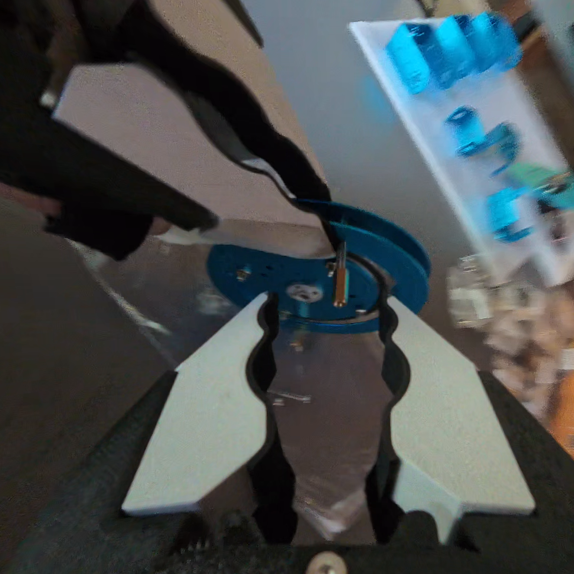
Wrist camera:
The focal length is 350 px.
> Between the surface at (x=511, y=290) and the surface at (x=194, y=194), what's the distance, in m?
about 0.370 m
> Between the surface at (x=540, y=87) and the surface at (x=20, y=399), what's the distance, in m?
about 3.252 m
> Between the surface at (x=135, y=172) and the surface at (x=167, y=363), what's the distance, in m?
about 0.143 m
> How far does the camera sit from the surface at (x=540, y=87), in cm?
about 241.1 cm
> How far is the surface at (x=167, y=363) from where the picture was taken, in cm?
about 21.3 cm
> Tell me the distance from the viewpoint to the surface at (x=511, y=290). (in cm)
about 35.4 cm
